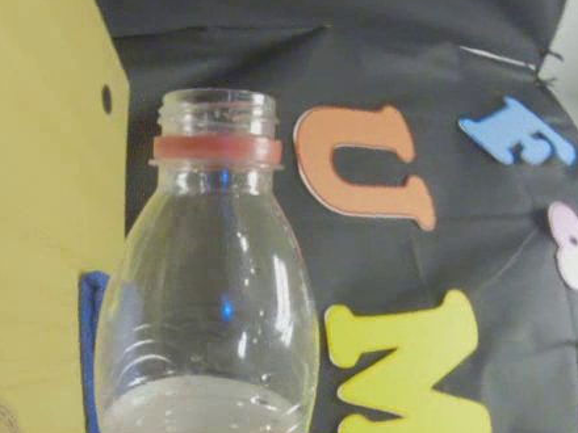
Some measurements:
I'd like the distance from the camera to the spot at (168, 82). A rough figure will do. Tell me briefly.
About 957 millimetres.

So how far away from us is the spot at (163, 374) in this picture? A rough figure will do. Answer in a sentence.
The depth is 87 millimetres.

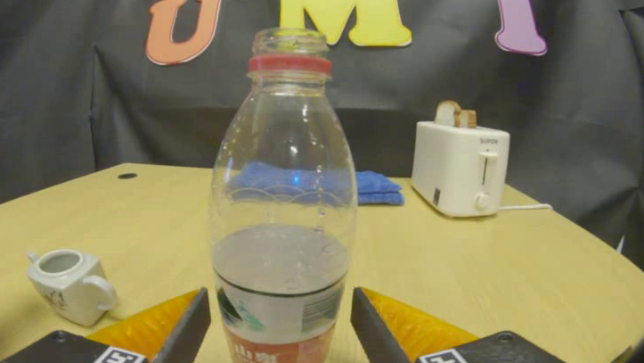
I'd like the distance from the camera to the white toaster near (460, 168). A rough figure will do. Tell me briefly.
About 426 millimetres.

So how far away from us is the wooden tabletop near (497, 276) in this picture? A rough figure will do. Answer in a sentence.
The depth is 270 millimetres.

